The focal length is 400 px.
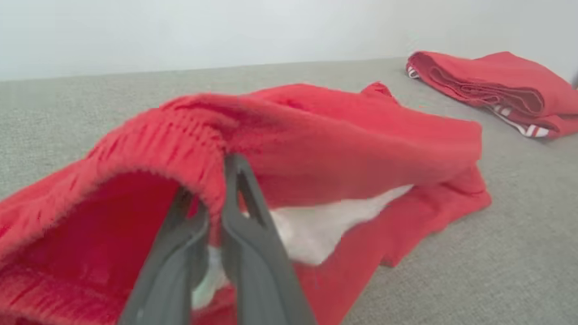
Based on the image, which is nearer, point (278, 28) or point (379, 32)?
point (278, 28)

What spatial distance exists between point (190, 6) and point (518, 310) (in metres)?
0.483

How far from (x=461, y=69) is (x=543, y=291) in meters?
0.284

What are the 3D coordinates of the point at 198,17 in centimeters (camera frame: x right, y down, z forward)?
(-12.5, -20.4, 53.4)

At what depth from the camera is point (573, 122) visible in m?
0.441

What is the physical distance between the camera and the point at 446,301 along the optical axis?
225 millimetres

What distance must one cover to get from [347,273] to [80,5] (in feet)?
1.440

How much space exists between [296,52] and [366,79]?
0.218 metres

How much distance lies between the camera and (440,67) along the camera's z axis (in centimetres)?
47.4

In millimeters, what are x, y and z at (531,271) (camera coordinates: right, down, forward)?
(145, 67, 266)

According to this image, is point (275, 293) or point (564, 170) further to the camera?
point (564, 170)

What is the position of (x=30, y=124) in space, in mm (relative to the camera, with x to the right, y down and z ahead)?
(-181, -27, 247)

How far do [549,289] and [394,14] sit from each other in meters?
0.589

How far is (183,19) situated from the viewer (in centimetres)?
52.3

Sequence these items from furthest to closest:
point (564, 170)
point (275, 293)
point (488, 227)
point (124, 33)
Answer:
point (124, 33), point (564, 170), point (488, 227), point (275, 293)

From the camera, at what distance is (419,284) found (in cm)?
22.9

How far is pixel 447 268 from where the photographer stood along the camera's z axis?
0.806ft

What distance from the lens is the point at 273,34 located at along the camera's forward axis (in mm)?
621

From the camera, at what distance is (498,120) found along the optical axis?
0.449 metres

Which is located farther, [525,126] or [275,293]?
[525,126]

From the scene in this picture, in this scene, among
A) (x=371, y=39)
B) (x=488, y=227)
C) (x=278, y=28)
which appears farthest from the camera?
(x=371, y=39)

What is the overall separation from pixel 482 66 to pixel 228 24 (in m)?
0.328

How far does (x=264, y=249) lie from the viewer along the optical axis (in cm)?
7.6
